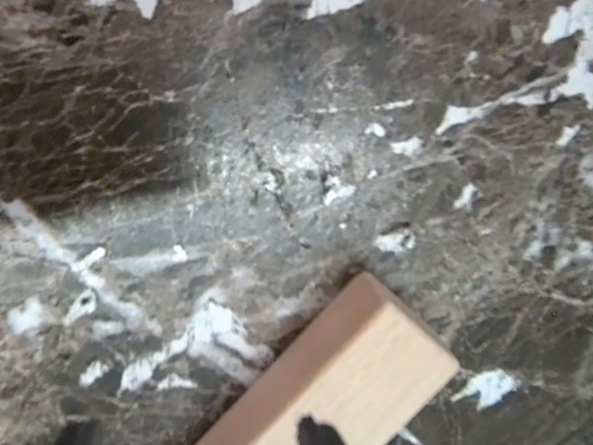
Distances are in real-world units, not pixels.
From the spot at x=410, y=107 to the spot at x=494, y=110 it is 0.02 m.
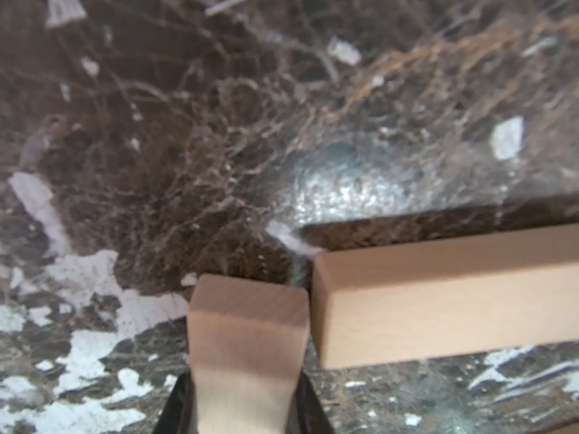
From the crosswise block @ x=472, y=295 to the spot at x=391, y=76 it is 0.05 m.
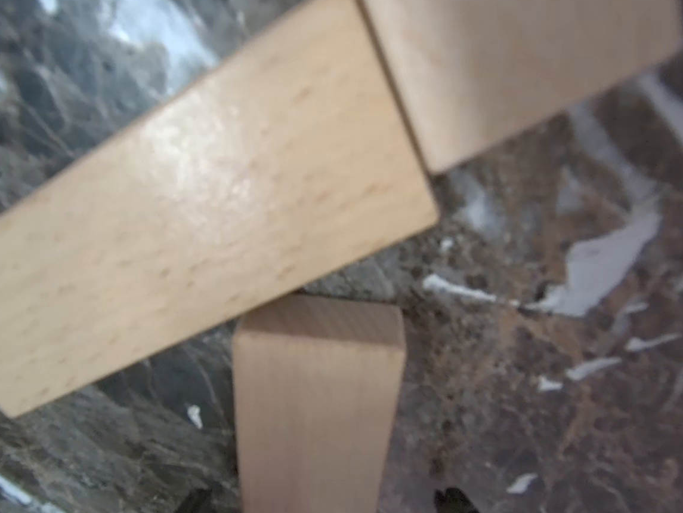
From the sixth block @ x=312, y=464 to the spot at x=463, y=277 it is 0.04 m.
